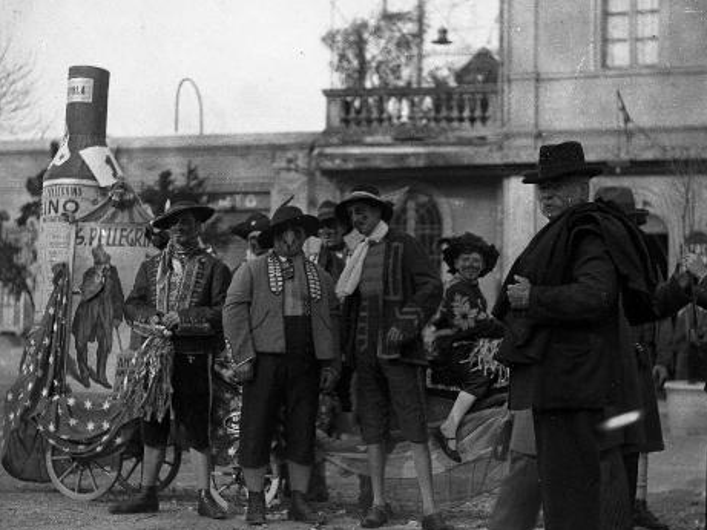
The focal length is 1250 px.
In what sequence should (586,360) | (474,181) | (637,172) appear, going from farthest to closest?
(474,181) > (637,172) > (586,360)

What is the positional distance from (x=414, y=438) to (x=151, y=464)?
1602 mm

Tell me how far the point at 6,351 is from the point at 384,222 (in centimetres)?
879

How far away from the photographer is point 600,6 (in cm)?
1323

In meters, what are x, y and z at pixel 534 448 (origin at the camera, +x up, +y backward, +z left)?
(-0.83, -5.65, -0.82)

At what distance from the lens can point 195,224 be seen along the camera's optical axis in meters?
7.30

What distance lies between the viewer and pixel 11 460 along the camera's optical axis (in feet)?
25.1

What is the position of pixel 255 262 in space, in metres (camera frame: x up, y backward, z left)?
(0.01, -6.89, 0.54)

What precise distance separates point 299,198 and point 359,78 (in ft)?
7.52

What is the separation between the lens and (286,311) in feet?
22.5

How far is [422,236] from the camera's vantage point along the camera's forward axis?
18.4 m

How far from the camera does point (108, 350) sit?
7.86 metres

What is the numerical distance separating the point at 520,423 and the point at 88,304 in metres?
3.28

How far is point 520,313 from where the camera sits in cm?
517

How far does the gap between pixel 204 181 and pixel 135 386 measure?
9.24 meters

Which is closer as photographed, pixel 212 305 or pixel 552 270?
pixel 552 270

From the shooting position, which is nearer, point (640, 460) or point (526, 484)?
point (526, 484)

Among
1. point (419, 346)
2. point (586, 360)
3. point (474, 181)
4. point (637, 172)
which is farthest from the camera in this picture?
point (474, 181)

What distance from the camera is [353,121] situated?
17974 millimetres

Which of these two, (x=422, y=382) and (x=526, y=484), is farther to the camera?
(x=422, y=382)

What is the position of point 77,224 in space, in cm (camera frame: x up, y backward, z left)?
(26, -789, 175)

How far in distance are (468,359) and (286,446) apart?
1154 mm

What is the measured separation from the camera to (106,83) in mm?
7910
